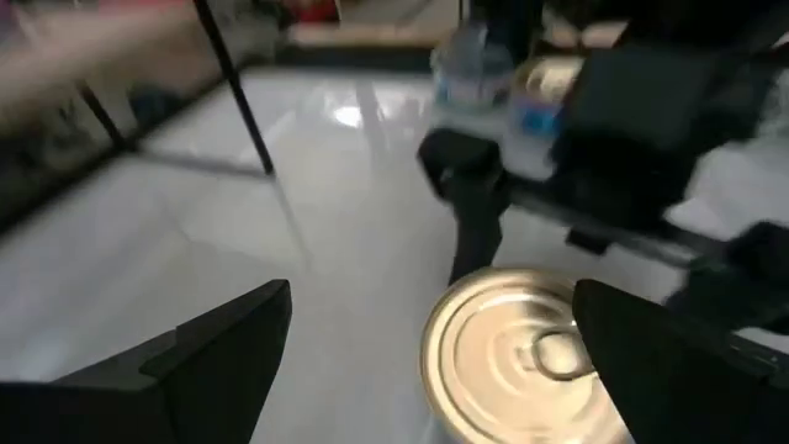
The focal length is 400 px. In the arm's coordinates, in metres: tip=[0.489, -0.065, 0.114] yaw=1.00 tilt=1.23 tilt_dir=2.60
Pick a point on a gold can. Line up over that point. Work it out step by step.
Gold can: pixel (499, 402)
Spot straight below the gripper: (440, 406)
Offset right in the image ≈ 0.023 m
Offset up in the image ≈ 0.002 m
Image right, in the arm's axes = (cos(yaw), sin(yaw)) = (cos(1.00), sin(1.00)) = (0.540, 0.841)
Image up, in the arm's axes = (-sin(yaw), cos(yaw)) = (-0.841, 0.540)
Move = offset right × image right + offset up × image up = 0.023 × (0.540, 0.841) + 0.002 × (-0.841, 0.540) = (0.011, 0.020) m
Target = tip + move = (0.489, -0.065) + (0.011, 0.020) = (0.500, -0.045) m
Distance to move = √(0.011² + 0.020²) = 0.023 m
Already lined up (within 0.02 m)? 0.023 ≥ 0.02, so no
